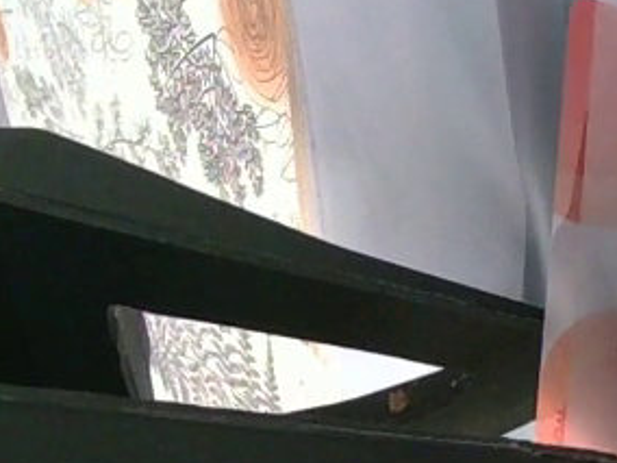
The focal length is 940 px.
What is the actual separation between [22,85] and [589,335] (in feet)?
1.354

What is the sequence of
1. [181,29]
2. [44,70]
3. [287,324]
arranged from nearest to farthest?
[287,324]
[181,29]
[44,70]

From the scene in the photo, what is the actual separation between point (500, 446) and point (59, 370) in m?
0.060

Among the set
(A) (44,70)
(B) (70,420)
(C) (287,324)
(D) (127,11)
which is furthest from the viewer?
(A) (44,70)

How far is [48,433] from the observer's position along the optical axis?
0.085 m

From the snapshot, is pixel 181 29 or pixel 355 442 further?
pixel 181 29

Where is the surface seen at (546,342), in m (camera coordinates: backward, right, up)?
(-0.126, 0.033, -0.015)

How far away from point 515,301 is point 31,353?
0.216 feet

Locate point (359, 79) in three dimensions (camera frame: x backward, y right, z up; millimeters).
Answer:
(-173, 10, 27)

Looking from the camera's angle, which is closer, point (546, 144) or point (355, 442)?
point (355, 442)

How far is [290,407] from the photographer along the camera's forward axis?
263 mm

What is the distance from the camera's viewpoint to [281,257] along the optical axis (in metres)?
0.123

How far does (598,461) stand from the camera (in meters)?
0.103

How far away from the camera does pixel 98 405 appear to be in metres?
0.089

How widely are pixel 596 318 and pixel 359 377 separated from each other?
102mm

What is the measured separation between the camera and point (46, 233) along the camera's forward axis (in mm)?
120

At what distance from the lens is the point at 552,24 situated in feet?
0.399

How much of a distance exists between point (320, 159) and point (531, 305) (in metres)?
0.074

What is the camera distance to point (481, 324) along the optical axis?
0.128 meters

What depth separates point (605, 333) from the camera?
116 mm

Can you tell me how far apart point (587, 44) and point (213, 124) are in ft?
0.535

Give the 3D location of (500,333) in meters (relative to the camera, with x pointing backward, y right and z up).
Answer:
(-0.129, 0.027, -0.014)
